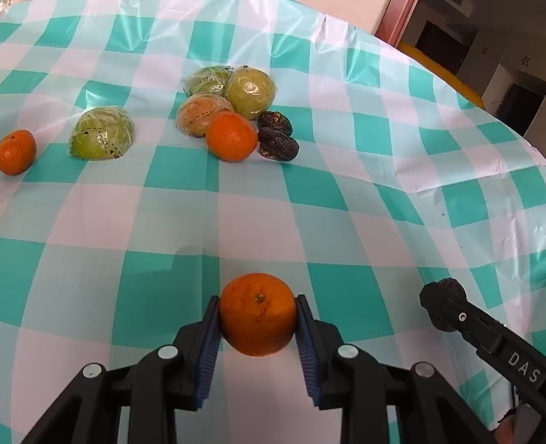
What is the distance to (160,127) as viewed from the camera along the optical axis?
0.227 meters

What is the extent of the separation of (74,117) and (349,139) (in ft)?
1.045

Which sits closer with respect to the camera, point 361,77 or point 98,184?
point 98,184

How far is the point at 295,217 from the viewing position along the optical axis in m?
0.193

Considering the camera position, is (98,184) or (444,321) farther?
(98,184)

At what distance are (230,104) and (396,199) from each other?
21.0cm

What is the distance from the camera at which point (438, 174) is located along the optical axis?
0.284 m

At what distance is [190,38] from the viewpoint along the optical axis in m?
0.258

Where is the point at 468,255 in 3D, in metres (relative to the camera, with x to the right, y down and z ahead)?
(0.245, 0.036, 0.253)

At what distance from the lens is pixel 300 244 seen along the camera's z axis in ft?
0.577

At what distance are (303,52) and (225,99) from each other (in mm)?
152

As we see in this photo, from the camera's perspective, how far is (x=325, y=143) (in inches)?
11.75

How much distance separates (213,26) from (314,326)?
0.342 m

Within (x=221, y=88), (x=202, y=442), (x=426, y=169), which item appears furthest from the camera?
(x=426, y=169)

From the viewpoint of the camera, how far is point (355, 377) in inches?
2.37

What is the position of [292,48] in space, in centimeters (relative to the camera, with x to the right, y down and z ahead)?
(3.0, -23.5, 29.5)

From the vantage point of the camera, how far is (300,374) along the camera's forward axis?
0.376 feet

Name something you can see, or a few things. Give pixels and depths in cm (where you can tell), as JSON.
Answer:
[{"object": "wrapped green fruit", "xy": [102, 139], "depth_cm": 16.4}, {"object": "small orange", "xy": [16, 158]}]
